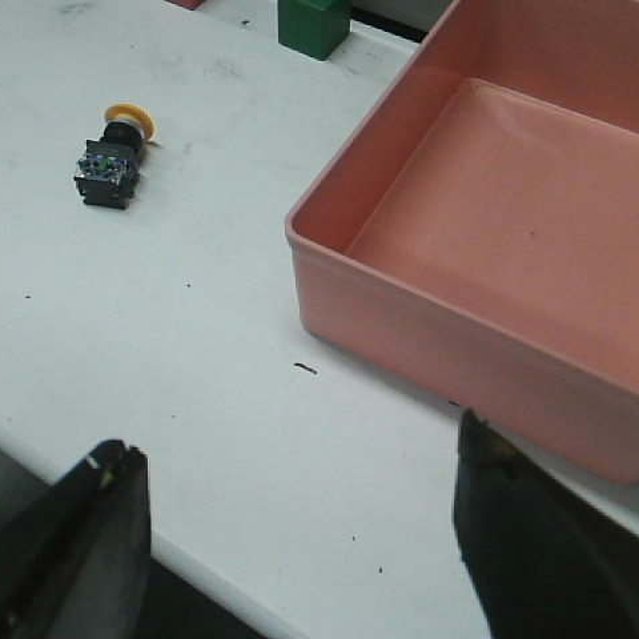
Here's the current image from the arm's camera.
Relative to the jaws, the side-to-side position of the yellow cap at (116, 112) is 13.4 centimetres to the left.
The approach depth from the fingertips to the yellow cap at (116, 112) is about 42.2 centimetres.
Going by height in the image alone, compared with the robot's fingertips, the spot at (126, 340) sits higher.
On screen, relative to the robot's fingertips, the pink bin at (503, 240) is higher.
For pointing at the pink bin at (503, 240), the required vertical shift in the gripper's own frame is down.
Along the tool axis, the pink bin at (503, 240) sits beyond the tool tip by 36.0 centimetres.
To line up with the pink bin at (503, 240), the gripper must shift right.
